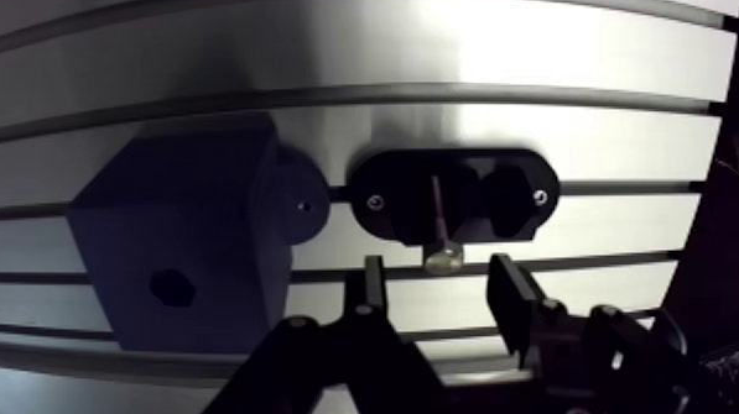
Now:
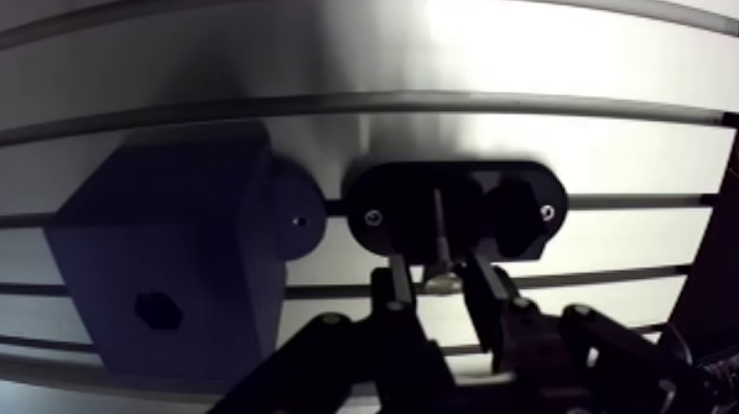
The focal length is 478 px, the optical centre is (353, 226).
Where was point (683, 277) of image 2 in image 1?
[675, 262]
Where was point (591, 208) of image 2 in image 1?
[582, 194]
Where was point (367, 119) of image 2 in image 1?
[369, 110]
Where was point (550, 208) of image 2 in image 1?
[543, 193]
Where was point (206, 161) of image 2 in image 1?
[216, 149]
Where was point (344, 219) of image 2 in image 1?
[348, 204]
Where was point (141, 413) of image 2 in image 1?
[150, 399]
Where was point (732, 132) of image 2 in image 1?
[717, 122]
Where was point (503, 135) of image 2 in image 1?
[495, 124]
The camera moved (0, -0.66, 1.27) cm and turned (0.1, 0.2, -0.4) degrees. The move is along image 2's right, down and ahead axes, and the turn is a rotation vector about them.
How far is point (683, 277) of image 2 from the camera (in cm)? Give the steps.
Same point in image 1: (675, 262)
Lens distortion: too large to triangulate
Depth: about 24.7 cm
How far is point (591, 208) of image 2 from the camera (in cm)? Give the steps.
Same point in image 1: (582, 194)
Lens distortion: too large to triangulate
Depth: about 22.3 cm
